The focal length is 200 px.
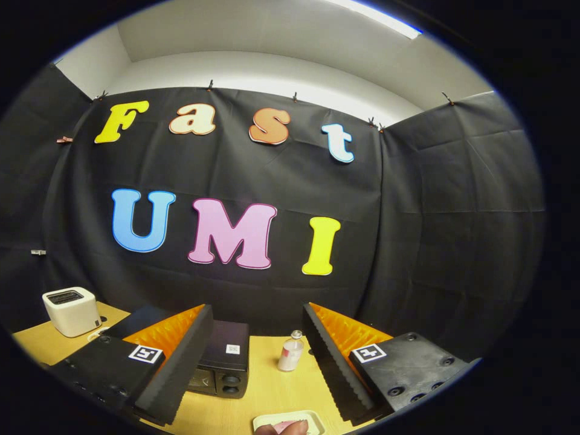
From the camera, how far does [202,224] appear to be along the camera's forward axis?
767 mm

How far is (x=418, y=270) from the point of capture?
0.80 meters

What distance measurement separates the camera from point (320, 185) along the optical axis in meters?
0.95

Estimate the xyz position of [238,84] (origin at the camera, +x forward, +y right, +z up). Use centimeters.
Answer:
(90.5, -26.3, 93.2)

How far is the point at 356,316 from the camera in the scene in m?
0.97

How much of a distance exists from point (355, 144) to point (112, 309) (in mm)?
1693

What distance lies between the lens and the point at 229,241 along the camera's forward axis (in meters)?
0.79

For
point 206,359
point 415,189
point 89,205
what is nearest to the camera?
point 206,359

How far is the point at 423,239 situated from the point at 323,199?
22.56 inches

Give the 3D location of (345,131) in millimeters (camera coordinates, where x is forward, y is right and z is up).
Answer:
(1048, 347, 582)

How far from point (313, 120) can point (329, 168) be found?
340 mm

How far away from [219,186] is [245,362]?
2.462 feet

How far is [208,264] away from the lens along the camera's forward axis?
29.88 inches

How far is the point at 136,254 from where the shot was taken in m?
0.67

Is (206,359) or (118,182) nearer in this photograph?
(206,359)

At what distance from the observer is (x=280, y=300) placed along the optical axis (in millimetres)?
830

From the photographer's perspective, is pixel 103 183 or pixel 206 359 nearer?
pixel 206 359
